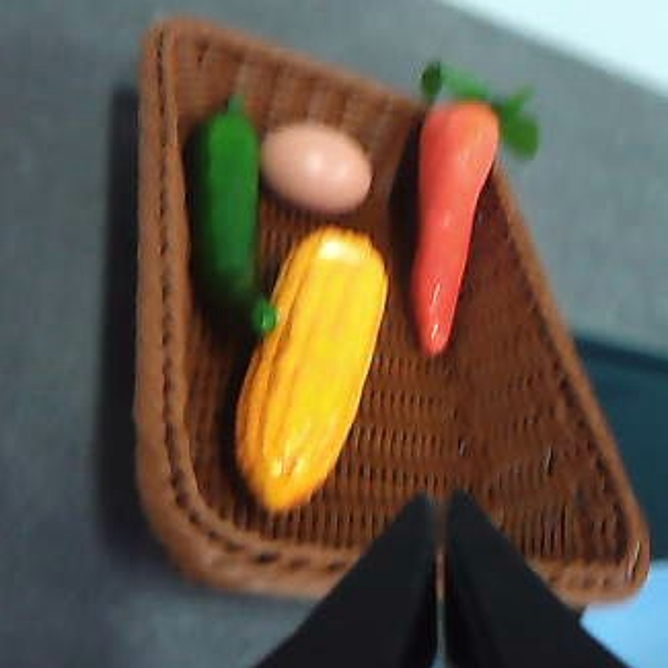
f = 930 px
Q1. Question for the scene: gripper goes 40 in ahead in its facing direction — is the carrot @ (463, 128) still beyond it? (Y/N)
A1. N

Q2. Question for the scene: gripper goes 3 in ahead in its facing direction — is the corn @ (309, 368) still beyond it? (Y/N)
A2. Y

Q3. Question for the scene: gripper goes 30 in ahead in its facing direction — is the basket @ (496, 420) still beyond it? (Y/N)
A3. N

